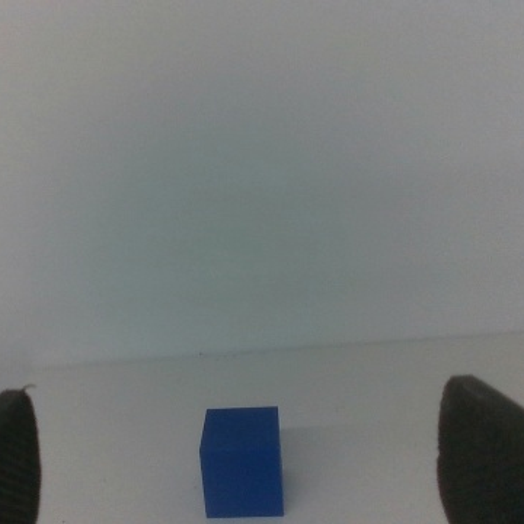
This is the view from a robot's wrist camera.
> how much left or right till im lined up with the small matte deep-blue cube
right 12 mm
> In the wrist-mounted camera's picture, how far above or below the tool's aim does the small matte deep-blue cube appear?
down 184 mm
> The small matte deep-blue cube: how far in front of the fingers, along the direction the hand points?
247 mm
